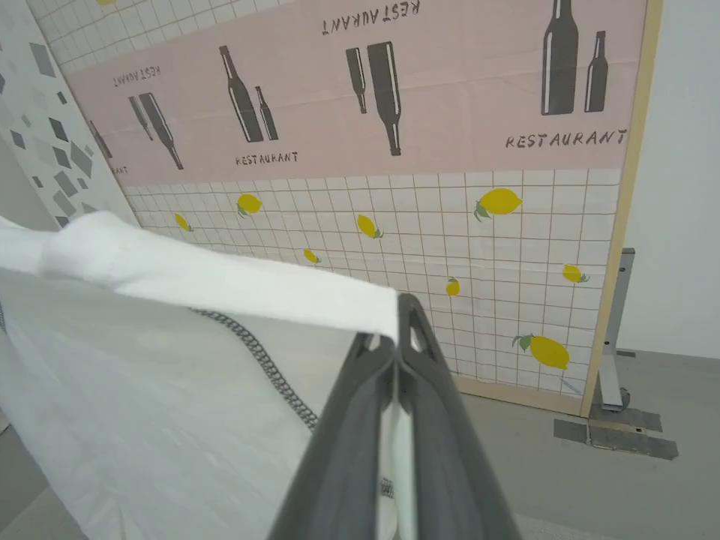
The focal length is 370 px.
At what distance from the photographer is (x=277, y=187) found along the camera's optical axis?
850 millimetres

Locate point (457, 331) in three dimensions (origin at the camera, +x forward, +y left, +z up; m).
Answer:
(0.856, -0.230, -0.142)

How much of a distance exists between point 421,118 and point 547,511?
0.79 meters

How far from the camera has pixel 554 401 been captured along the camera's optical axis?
0.84 m

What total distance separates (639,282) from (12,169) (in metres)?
1.90

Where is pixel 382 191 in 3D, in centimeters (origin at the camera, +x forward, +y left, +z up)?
(74.1, -4.6, 15.8)

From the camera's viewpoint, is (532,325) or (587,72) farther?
(532,325)

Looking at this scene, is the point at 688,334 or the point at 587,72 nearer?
the point at 587,72

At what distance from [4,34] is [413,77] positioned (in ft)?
3.65

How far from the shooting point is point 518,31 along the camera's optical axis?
1.655 feet

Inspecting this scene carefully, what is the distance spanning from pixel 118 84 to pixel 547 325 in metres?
1.11

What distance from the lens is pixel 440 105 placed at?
60.5 centimetres

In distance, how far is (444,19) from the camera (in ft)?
1.76

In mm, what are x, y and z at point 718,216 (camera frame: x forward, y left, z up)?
(651, -687, 103)

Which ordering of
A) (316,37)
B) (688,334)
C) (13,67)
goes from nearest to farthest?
(316,37)
(688,334)
(13,67)

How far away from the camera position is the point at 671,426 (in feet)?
2.53

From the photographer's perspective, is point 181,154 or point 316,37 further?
point 181,154

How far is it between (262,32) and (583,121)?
0.57 metres

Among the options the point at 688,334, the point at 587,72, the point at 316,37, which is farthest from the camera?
the point at 688,334

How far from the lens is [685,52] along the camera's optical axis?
0.55 m

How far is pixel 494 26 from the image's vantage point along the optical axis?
51.4 centimetres

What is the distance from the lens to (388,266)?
2.751 ft

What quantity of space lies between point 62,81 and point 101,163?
216 millimetres
